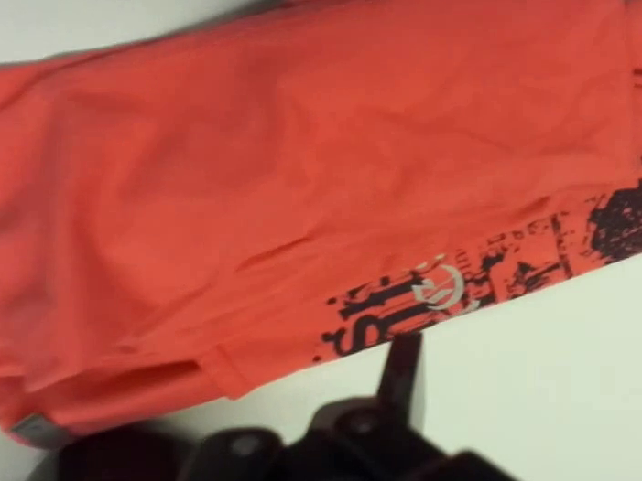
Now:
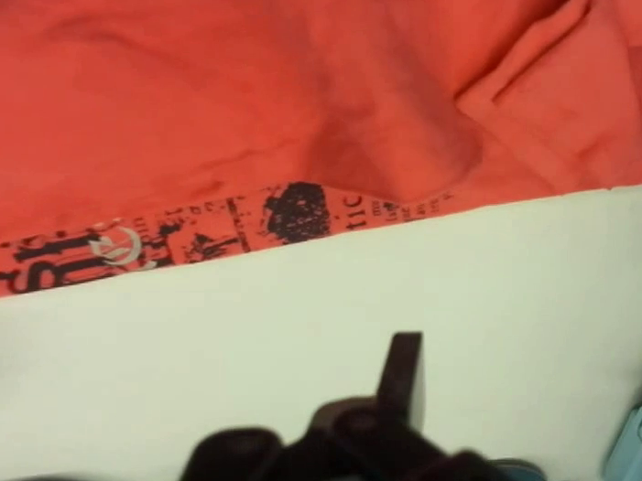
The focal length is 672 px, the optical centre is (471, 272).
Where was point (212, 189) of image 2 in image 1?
[537, 207]
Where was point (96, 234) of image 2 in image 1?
[419, 277]
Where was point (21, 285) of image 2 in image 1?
[347, 346]
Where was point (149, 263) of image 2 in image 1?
[472, 303]
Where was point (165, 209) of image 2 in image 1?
[488, 238]
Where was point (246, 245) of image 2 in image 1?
[569, 270]
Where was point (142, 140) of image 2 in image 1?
[486, 149]
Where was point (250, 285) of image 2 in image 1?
[565, 321]
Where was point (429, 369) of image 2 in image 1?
out of view
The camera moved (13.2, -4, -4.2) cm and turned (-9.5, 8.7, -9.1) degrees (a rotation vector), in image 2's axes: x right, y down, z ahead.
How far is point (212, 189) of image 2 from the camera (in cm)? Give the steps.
In image 1: (537, 207)
Lens distortion: small
Corrected for the turn = (537, 207) rotated by (9.5, -8.7, 9.1) degrees = (454, 96)
Parallax in x = 454 - 212 = 242 px
Pixels from centre = 454 - 471 = -17 px
Depth = (focal length · move right - pixels from centre · move ahead) / parallax = (672 · 13.2 - (-17) · (-4.2)) / 242 = (8870.4 - 71.4) / 242 = 8799 / 242 = 36.4 cm
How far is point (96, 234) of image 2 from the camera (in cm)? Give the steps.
In image 1: (419, 277)
Lens distortion: small
Corrected for the turn = (419, 277) rotated by (9.5, -8.7, 9.1) degrees = (322, 147)
Parallax in x = 322 - 96 = 226 px
Pixels from centre = 322 - 471 = -149 px
Depth = (focal length · move right - pixels from centre · move ahead) / parallax = (672 · 13.2 - (-149) · (-4.2)) / 226 = (8870.4 - 625.8) / 226 = 8244.6 / 226 = 36.5 cm
